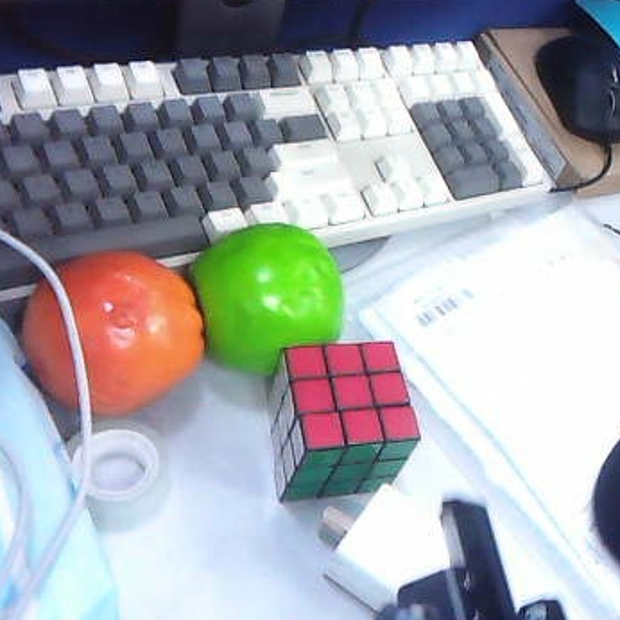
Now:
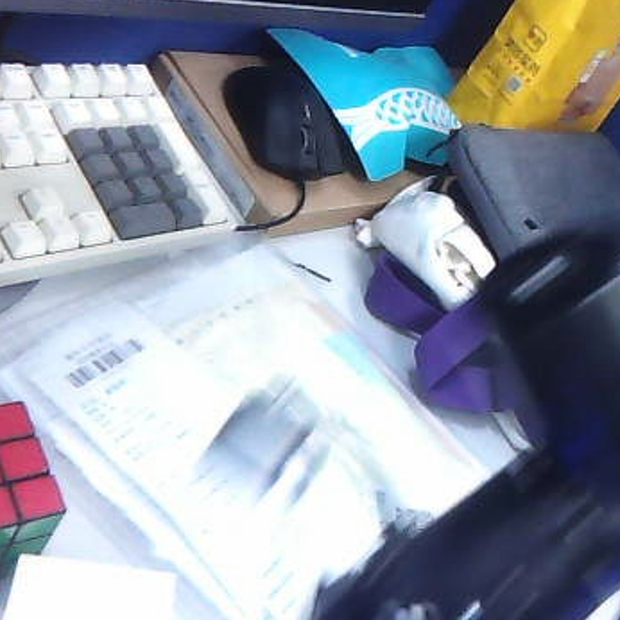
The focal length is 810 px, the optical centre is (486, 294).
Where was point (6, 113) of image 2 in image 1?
[364, 91]
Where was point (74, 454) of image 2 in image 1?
[422, 385]
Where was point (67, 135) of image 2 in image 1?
[410, 108]
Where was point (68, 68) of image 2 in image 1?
[410, 49]
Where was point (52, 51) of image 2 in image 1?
[397, 33]
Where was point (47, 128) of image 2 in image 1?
[395, 102]
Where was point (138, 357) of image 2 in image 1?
[471, 304]
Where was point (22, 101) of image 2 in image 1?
[375, 80]
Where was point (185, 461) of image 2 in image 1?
[514, 398]
